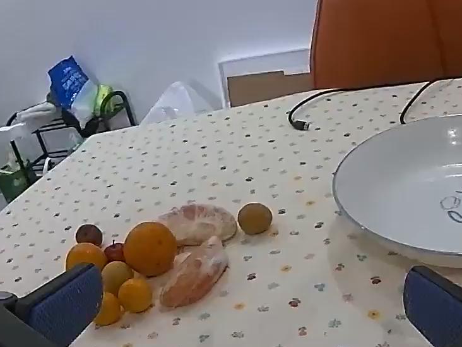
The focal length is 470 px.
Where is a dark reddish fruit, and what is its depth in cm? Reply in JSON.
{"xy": [91, 232], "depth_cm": 40.6}
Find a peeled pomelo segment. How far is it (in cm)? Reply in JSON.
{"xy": [193, 277], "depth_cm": 31.7}
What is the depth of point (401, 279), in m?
0.29
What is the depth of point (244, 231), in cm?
37.9
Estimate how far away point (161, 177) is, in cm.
52.5
